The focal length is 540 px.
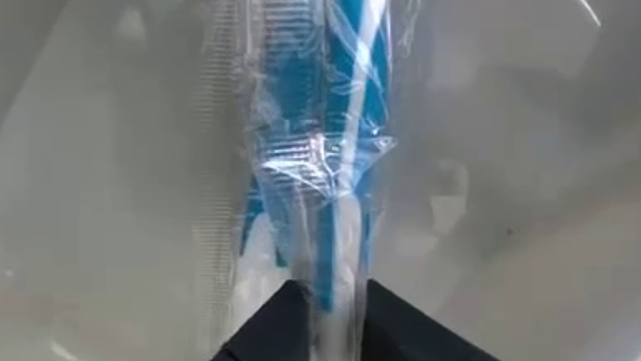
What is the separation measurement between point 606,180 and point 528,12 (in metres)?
0.044

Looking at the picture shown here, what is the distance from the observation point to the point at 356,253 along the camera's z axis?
0.307 feet

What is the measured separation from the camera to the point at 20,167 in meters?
0.136

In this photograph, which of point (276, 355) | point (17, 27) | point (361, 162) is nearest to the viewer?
point (276, 355)

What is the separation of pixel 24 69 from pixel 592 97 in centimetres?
13.4

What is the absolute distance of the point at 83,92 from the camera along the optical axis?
0.130 metres

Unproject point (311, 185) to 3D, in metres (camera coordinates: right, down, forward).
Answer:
(-0.002, 0.001, 0.093)

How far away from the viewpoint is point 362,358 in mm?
93

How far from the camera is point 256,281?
121 millimetres

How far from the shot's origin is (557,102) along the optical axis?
0.131 m

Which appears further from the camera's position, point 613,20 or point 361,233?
point 613,20

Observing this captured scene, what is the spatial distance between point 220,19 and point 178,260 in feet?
0.203

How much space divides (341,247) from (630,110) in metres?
0.081

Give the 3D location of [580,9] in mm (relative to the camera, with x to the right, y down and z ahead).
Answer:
(58, -38, 126)

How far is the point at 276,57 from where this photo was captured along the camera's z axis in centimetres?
9.1

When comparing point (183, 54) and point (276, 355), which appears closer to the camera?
point (276, 355)

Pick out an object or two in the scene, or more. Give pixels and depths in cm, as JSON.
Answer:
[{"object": "blue toothbrush", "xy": [341, 118], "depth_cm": 9.2}]

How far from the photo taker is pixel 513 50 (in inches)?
5.07
